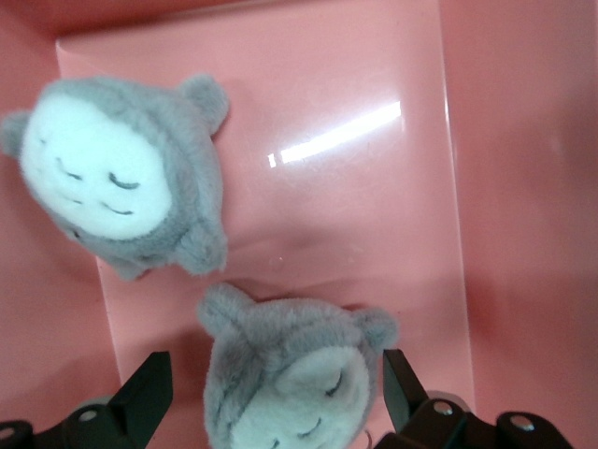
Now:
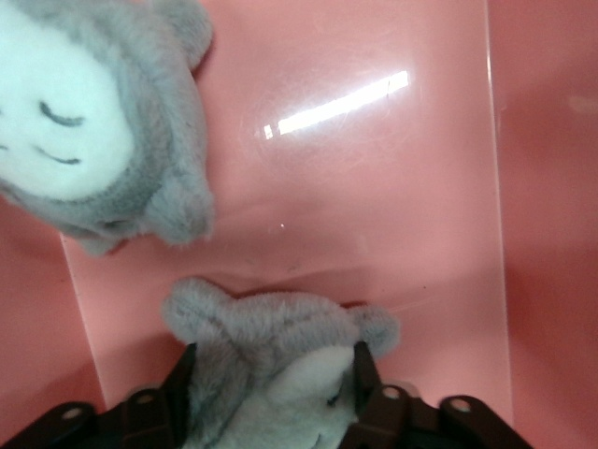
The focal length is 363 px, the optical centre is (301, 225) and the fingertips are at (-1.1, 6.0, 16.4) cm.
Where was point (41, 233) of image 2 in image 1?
[83, 260]
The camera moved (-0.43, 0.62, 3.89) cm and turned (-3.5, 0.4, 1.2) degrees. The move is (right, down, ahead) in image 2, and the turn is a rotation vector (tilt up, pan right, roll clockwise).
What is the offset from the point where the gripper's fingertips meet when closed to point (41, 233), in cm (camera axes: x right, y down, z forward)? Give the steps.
In image 1: (83, 260)
Lens distortion: small
Corrected for the turn = (83, 260) rotated by (3.5, -0.4, -1.2) degrees = (81, 242)
Parallax in x = 81 - 41 = 40 px
Pixels from centre = 81 - 301 = -220 px
Depth = (focal length * move right - pixels from centre * move ahead) / parallax = (363 * (-0.43) - (-220) * 3.89) / 40 = (-156.09 - (-855.8)) / 40 = 699.71 / 40 = 17.5 cm
Right of the camera ≈ -12.7 cm
Down from the camera ≈ 0.4 cm
From the fingertips = (right, down, depth) - fingertips = (-12.7, 0.4, 17.5) - (-1.1, 6.0, 16.4) = (-11.6, -5.6, 1.1) cm
Between the fingers? no
